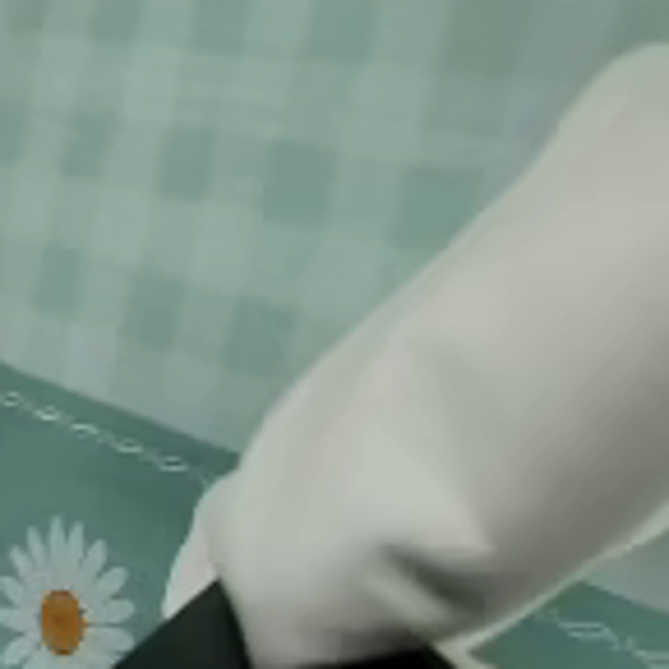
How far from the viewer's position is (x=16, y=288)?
2.167 feet

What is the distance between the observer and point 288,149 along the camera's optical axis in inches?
21.26

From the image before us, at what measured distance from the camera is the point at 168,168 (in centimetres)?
58.7

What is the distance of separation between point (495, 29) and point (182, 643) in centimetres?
38.2

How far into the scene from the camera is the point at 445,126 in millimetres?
490

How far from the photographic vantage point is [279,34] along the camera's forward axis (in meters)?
0.54

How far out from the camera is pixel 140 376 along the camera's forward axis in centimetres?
59.8

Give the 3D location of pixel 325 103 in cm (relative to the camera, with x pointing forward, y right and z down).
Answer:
(52.7, -0.5, -11.4)

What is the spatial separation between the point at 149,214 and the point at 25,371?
14.0 centimetres

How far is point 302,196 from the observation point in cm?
53.5

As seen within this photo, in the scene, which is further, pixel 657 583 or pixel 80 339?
pixel 80 339

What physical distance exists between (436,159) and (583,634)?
0.722 ft

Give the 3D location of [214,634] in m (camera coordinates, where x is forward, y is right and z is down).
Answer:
(0.154, -0.018, 0.044)

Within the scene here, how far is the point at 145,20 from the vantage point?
596 mm

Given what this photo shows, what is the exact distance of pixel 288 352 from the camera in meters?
0.54

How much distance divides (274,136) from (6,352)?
0.796 ft

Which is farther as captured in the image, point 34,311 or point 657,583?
point 34,311

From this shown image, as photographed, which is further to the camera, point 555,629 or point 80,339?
point 80,339

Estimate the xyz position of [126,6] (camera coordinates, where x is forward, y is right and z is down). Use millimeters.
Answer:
(604, -118, -186)

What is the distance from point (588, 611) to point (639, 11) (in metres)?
0.25

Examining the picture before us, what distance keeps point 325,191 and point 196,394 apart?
0.441ft
